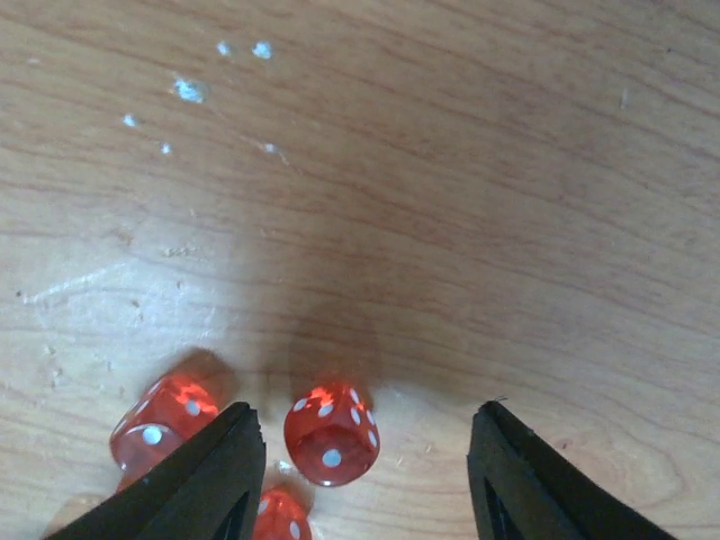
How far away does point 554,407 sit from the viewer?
107mm

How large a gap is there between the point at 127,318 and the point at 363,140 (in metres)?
0.063

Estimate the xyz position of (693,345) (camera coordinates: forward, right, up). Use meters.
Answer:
(0.102, 0.078, -0.018)

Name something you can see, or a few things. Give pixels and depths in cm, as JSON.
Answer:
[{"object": "tabletop", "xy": [473, 169], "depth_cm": 8.7}]

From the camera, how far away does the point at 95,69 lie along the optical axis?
3.07 inches

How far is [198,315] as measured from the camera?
9.5 cm

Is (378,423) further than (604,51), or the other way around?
(378,423)

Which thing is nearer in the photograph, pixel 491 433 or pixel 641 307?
pixel 491 433

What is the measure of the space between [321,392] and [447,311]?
0.033 meters

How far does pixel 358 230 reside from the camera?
0.090 metres

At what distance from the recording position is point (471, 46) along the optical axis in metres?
0.079

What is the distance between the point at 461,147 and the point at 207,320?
0.209ft

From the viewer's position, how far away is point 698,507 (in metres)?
0.120

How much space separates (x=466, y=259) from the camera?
9.3 cm

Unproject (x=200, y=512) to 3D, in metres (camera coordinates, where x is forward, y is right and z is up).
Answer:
(0.061, -0.022, -0.034)

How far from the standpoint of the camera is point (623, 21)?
79 mm

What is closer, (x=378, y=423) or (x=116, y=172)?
(x=116, y=172)
